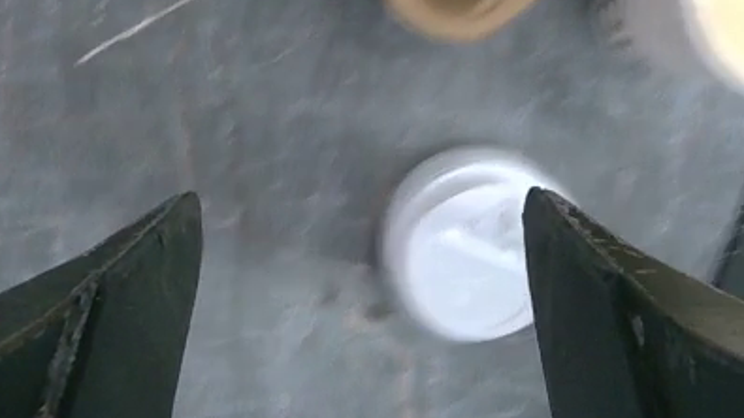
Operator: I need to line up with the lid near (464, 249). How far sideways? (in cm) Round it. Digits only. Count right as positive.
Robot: +5
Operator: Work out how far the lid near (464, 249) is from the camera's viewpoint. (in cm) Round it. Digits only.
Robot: 34
